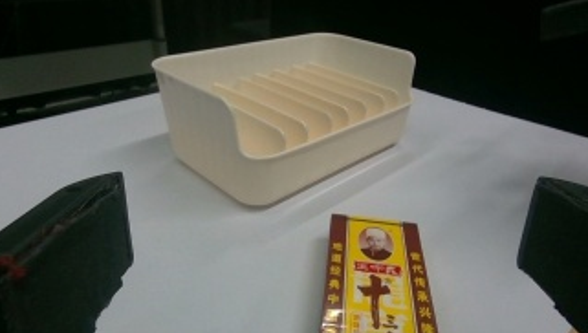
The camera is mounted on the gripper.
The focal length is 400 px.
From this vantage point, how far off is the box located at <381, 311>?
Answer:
approx. 20.4 cm
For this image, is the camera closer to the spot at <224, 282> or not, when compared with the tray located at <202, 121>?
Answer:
yes
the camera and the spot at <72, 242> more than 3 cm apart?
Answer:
yes
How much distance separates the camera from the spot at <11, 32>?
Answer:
approx. 163.7 cm
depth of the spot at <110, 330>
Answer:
approx. 21.2 cm
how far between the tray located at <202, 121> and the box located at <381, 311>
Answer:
approx. 18.6 cm
